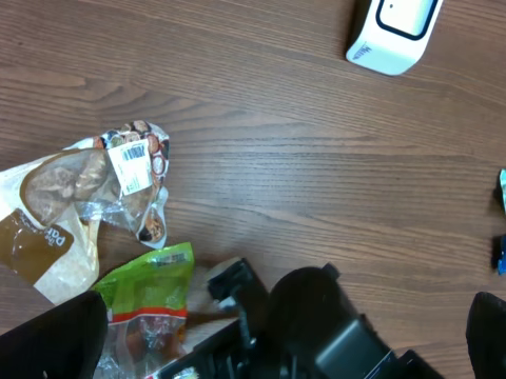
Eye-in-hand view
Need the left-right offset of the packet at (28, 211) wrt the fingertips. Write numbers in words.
Left by twenty-five centimetres.
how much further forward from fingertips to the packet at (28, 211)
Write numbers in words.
Twenty-two centimetres.
